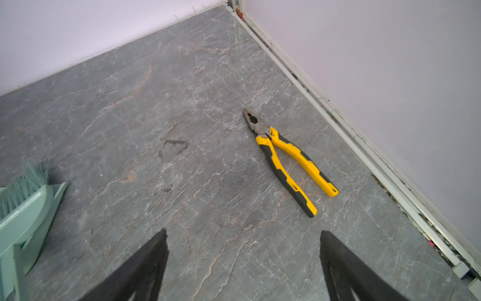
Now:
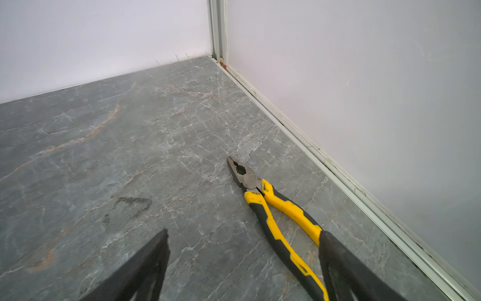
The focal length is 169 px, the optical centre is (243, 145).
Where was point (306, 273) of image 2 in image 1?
[296, 190]
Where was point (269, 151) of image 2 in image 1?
[279, 104]
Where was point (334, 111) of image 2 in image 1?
[343, 63]
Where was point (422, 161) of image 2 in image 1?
[414, 111]
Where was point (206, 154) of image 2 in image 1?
[225, 107]
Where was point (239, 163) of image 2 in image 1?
[252, 114]
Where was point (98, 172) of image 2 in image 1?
[148, 122]
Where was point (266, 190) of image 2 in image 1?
[273, 135]
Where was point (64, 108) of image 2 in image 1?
[110, 70]
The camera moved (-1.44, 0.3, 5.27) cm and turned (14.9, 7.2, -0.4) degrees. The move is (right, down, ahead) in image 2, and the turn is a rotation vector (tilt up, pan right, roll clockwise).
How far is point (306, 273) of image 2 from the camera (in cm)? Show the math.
In image 1: (296, 190)
Lens distortion: small, but non-square pixels can throw off triangulation
Depth by eye ≈ 15.0 cm
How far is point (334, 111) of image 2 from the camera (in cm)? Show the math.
In image 1: (343, 63)
Lens distortion: small, but non-square pixels can throw off triangulation
Depth by eye ≈ 25.6 cm
